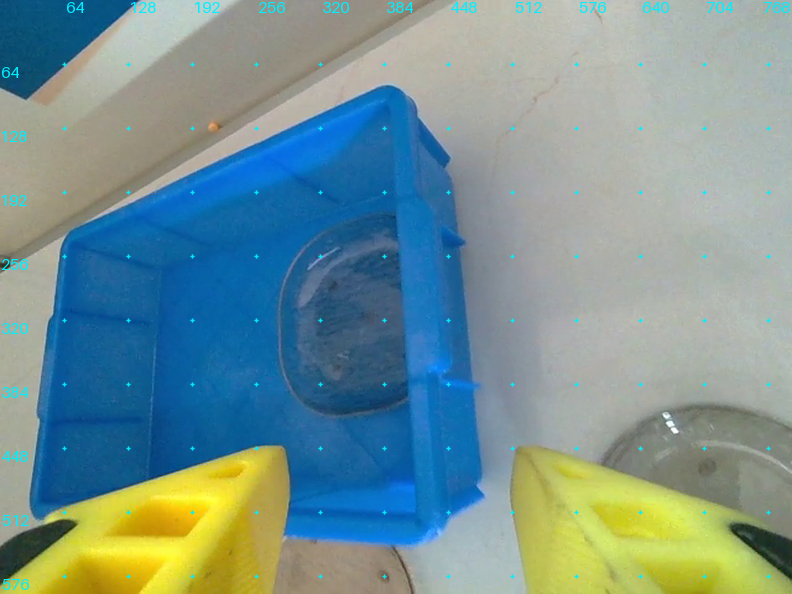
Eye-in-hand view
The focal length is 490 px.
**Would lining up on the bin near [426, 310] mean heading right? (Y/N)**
Y

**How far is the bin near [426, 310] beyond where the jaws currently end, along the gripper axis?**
approximately 14.0 centimetres

